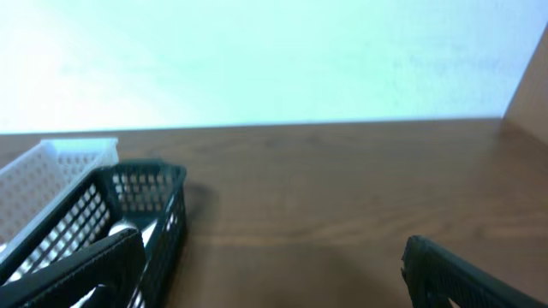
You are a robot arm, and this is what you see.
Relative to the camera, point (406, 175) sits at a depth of 47 centimetres.
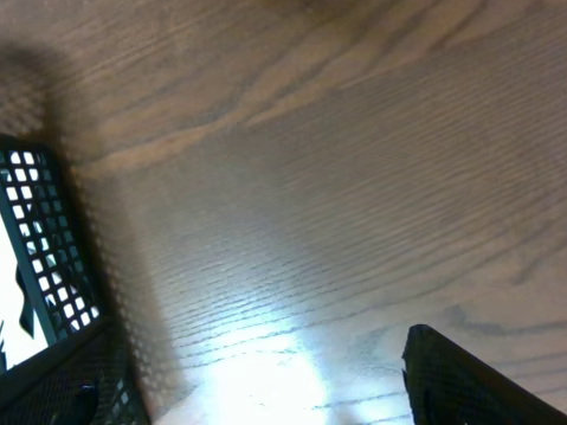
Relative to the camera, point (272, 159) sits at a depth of 29 centimetres.
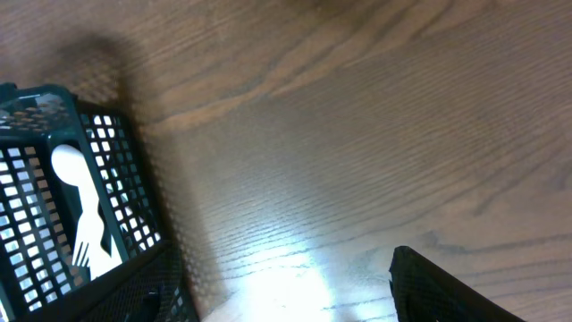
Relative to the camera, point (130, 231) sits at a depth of 26 centimetres.
